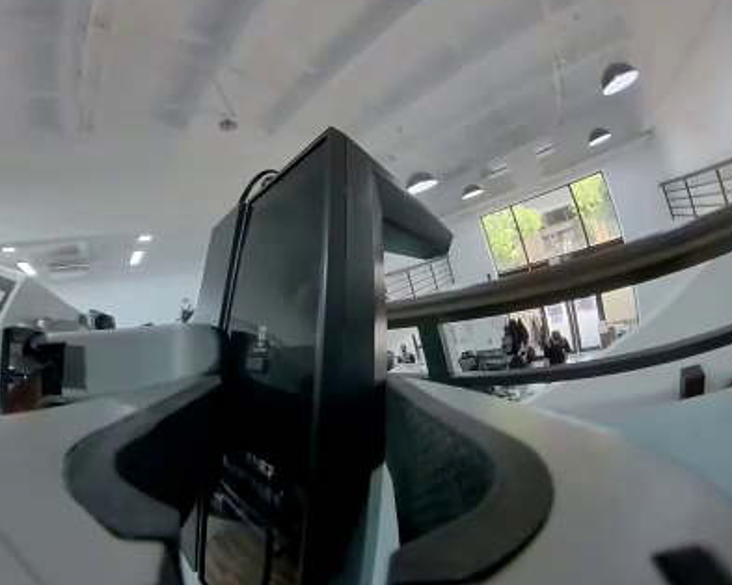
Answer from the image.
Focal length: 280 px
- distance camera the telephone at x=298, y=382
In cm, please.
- 8.7 centimeters.
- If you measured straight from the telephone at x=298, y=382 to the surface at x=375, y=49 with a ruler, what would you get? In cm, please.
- Roughly 413.5 centimeters.
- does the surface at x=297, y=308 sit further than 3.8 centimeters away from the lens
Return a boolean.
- true
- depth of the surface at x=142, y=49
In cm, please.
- Estimated at 146.3 centimeters.
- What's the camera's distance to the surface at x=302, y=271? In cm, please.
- Roughly 9.5 centimeters from the viewpoint.
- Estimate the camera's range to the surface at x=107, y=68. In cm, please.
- Close to 139.1 centimeters.
